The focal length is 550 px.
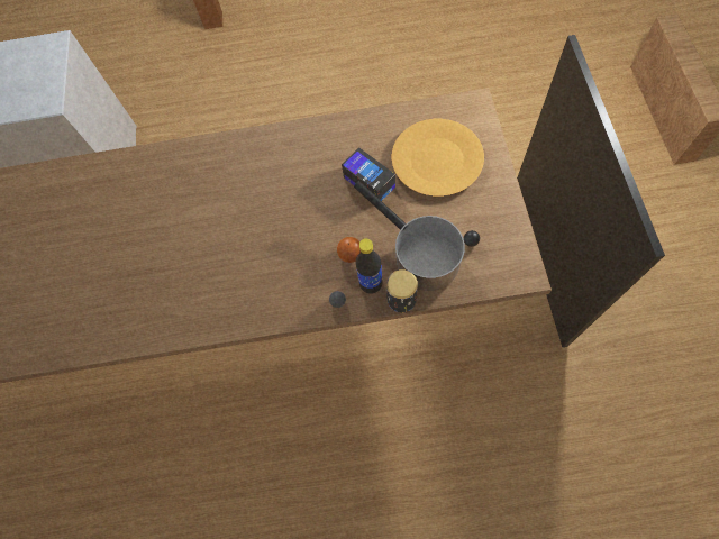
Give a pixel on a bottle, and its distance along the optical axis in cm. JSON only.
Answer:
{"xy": [369, 267], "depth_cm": 128.8}

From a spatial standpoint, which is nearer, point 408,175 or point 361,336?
point 408,175

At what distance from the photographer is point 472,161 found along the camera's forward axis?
155.0 centimetres

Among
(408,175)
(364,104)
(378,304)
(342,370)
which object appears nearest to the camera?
(378,304)

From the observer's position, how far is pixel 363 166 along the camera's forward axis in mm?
1498

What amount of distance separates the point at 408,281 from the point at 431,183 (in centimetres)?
35.6

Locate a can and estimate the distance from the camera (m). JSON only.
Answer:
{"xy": [401, 291], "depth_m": 1.308}

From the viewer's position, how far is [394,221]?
1.397 metres

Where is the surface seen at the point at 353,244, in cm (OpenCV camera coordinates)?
(-1.6, -6.5, 141.9)

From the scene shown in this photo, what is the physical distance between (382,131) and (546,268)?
2.743 ft

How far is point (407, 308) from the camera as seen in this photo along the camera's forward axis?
1.374 m

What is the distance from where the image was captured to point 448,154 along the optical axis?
61.92 inches

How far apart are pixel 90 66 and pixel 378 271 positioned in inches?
61.47

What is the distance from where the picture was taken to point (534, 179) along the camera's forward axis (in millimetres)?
1996

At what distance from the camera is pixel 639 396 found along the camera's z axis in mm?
1907

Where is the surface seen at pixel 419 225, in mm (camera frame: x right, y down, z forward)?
(155, -115, 1431)

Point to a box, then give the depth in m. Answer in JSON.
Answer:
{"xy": [369, 173], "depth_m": 1.488}

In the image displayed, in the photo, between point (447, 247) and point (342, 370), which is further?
point (342, 370)

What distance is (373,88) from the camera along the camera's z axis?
2508 mm

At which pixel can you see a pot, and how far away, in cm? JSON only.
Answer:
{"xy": [424, 246], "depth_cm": 146.6}

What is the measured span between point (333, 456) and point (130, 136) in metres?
1.615
